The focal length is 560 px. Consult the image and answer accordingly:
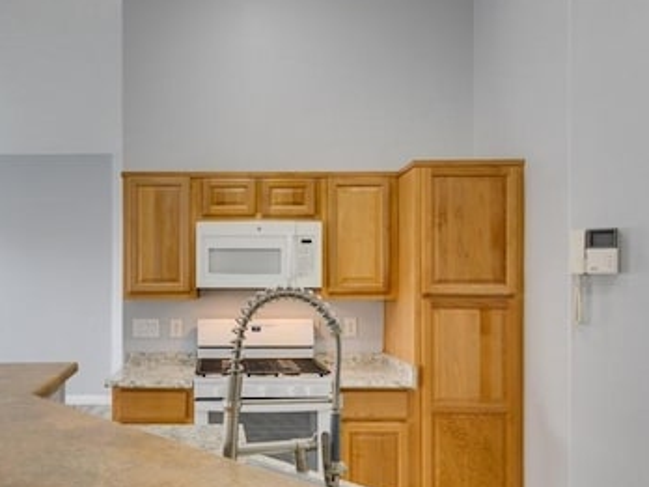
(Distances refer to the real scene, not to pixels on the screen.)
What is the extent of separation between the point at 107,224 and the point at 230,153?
2935mm

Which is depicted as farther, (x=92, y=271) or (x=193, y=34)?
(x=92, y=271)

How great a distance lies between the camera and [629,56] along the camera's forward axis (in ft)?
9.10

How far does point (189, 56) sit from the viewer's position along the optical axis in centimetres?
367

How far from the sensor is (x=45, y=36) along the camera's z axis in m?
4.02

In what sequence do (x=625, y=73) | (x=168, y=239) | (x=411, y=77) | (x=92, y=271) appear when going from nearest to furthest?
(x=625, y=73) < (x=168, y=239) < (x=411, y=77) < (x=92, y=271)

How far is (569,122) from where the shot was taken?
2.85 meters

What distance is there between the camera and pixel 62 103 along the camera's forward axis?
196 inches

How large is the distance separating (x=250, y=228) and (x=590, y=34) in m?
1.92

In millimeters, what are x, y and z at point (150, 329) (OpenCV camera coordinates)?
(-1166, 572, 3545)

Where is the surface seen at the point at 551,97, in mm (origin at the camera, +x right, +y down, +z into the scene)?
(1067, -703, 3009)

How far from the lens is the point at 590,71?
284cm

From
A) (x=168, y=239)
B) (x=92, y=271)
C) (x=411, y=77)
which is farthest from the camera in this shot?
(x=92, y=271)

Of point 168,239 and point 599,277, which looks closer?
point 599,277

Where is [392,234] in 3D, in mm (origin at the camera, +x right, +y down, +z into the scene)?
(390, -53, 3564)

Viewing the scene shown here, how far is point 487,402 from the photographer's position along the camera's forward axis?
10.2ft

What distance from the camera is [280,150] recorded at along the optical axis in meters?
3.78

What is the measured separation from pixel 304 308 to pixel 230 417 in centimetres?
263

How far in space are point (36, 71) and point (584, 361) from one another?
14.6ft

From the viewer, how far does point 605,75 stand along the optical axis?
2811mm

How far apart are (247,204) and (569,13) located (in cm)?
188

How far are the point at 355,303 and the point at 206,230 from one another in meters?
1.13

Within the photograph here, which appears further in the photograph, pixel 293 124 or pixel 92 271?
pixel 92 271
